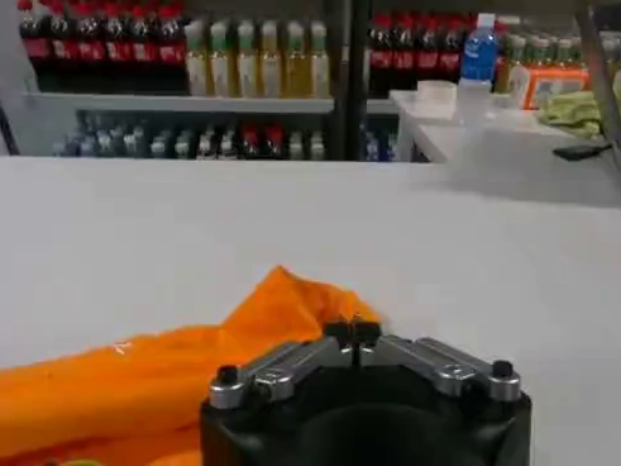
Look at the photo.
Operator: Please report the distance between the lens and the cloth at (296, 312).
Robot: The cloth at (296, 312) has a depth from the camera of 27.2 cm.
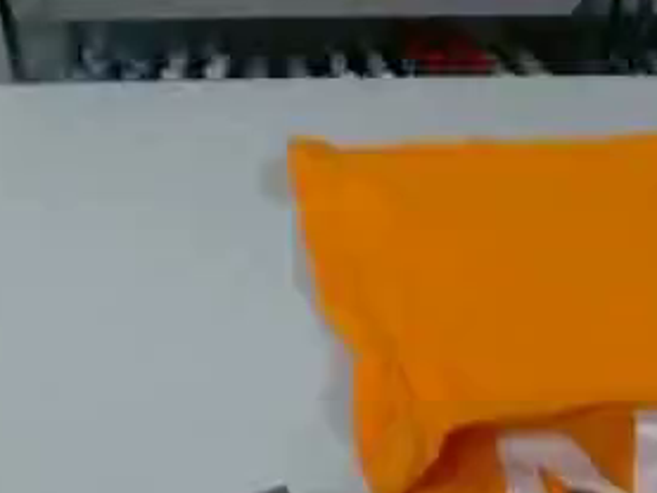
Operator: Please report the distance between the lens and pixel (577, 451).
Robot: Pixel (577, 451) has a depth from the camera of 26.0 cm.
